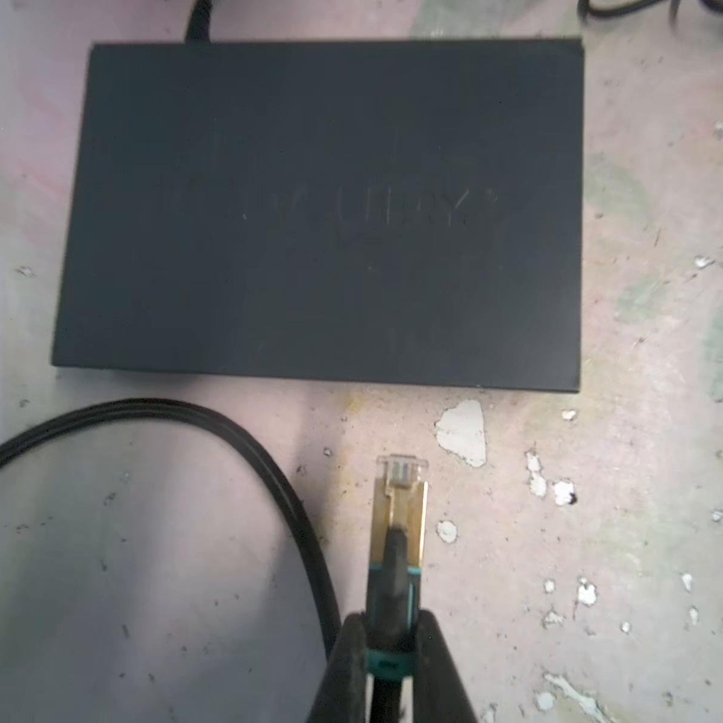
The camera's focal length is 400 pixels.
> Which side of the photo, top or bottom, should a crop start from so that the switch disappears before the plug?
top
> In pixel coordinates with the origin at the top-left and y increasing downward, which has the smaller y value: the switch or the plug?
the switch
